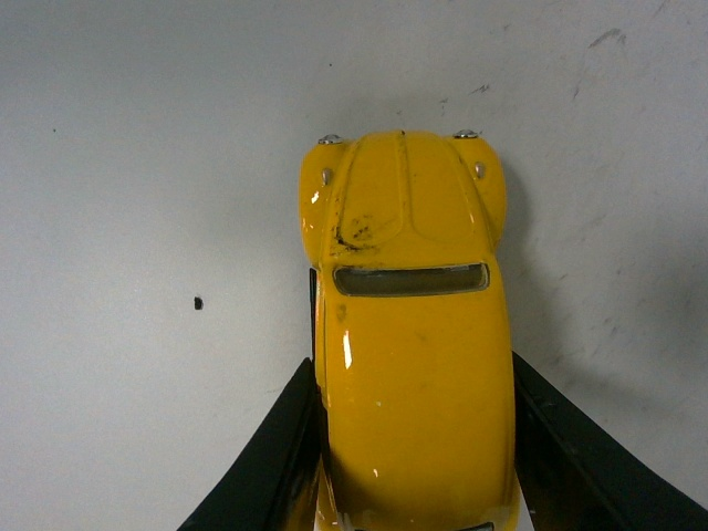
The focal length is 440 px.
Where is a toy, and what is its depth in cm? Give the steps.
Position in the image: (402, 209)
Edges: (314, 336), (508, 327)
Size in the image = √((508 − 314)² + (336 − 327)²) = 194 px
Actual size ≈ 3.6 cm
Depth = focal length × actual size ÷ size in the image = 440 × 3.6 ÷ 194 = 8.2 cm
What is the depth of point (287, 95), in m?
0.119
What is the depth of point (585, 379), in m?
0.118
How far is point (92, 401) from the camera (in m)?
0.119
